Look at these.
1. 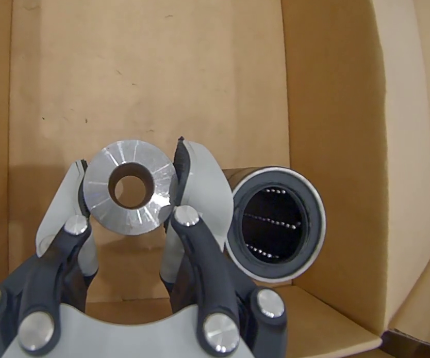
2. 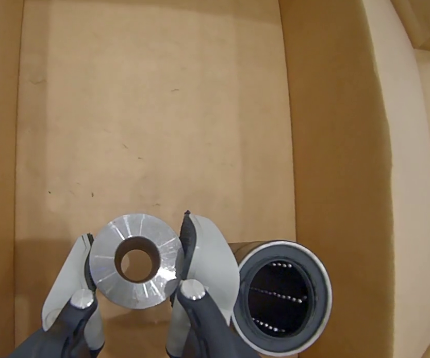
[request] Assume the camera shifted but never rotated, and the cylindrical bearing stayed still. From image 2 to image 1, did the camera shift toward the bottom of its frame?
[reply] yes
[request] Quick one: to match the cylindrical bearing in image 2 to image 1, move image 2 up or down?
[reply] up
